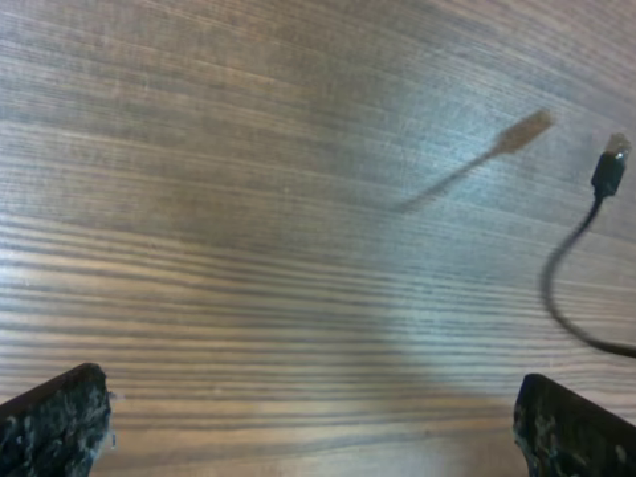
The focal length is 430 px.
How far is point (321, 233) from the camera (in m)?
0.211
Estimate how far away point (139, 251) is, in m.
0.185
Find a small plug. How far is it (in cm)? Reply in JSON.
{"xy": [610, 171], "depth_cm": 25.5}
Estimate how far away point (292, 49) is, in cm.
16.8
